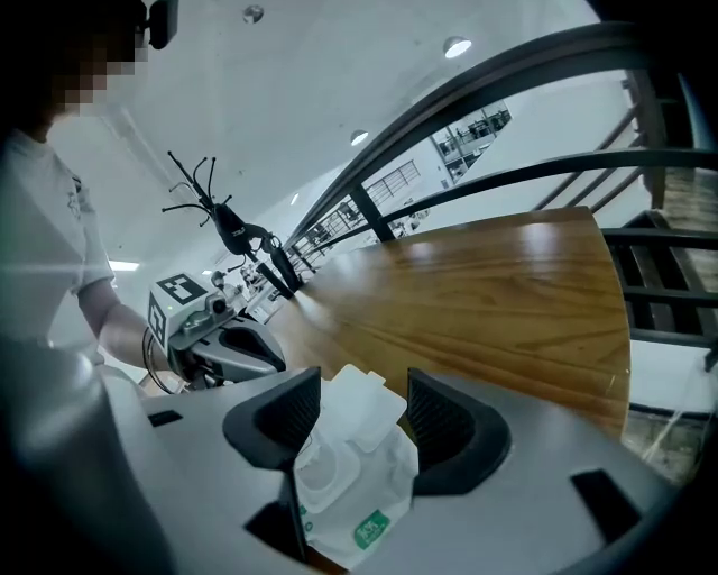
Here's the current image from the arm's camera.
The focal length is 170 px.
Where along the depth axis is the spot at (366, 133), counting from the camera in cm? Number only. 340
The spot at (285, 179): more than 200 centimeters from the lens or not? Yes.
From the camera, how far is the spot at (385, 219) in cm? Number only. 65
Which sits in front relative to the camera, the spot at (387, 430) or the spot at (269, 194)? spot at (387, 430)
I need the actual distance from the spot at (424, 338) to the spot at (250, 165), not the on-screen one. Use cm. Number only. 483
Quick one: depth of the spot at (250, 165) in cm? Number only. 304
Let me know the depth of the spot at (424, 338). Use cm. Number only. 20
